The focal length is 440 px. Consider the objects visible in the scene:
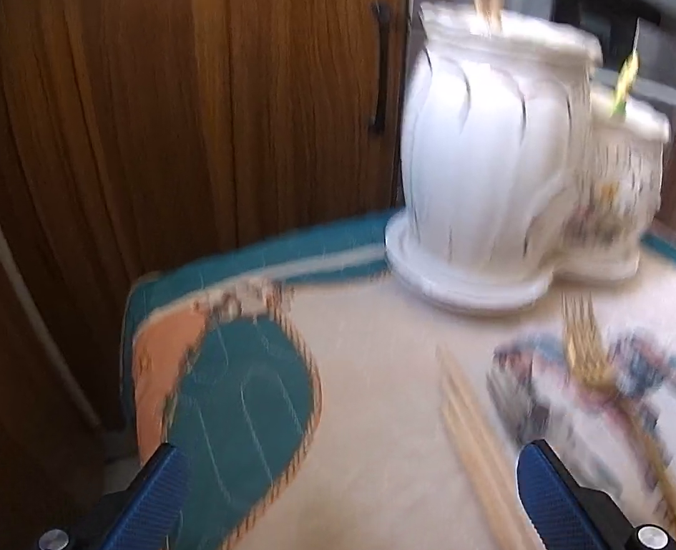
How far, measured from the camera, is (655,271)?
0.28 m

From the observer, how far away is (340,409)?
0.598 feet

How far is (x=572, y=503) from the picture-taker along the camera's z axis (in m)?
0.07

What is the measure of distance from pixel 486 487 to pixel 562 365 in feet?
0.28

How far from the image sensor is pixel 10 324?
0.39m

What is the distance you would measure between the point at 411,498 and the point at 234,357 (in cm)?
10.3

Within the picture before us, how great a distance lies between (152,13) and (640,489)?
49.4 cm

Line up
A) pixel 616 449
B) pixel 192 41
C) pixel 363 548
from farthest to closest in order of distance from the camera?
pixel 192 41 > pixel 616 449 > pixel 363 548

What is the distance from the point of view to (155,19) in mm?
337

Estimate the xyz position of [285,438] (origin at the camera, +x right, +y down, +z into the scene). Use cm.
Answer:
(-2.2, 6.6, 16.9)

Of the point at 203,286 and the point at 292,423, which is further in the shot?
the point at 203,286

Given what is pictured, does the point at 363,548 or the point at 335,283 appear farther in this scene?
the point at 335,283

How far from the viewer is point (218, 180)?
0.46 meters

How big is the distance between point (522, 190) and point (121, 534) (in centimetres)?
18.3

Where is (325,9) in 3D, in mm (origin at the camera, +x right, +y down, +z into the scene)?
(-13, -267, 384)

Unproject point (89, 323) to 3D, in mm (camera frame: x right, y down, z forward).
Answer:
(-315, 52, 493)

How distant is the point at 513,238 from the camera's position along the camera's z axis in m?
0.19

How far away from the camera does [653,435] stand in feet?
0.55

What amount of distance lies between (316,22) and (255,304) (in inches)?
12.32

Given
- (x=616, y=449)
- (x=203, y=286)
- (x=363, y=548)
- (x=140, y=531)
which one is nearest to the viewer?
(x=140, y=531)

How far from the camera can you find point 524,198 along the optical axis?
0.582 ft

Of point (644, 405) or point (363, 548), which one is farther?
point (644, 405)

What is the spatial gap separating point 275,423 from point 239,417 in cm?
1.6
